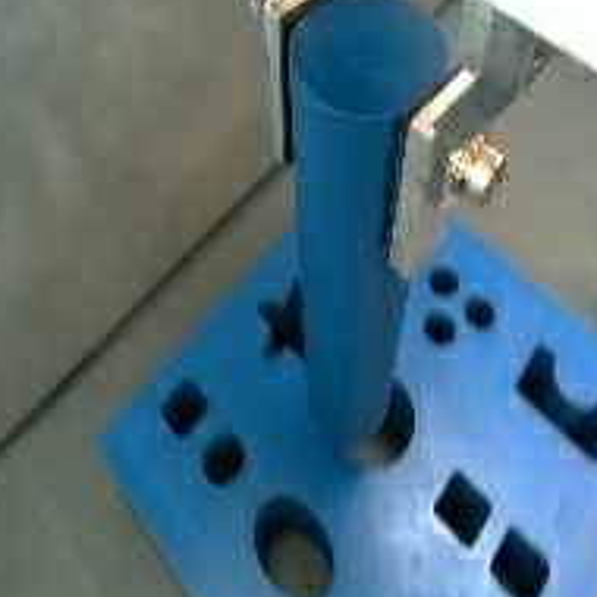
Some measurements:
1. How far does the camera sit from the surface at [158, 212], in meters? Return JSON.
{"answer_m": 0.388}
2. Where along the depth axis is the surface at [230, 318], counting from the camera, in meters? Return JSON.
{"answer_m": 0.307}
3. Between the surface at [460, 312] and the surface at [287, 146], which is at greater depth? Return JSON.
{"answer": "surface at [460, 312]"}
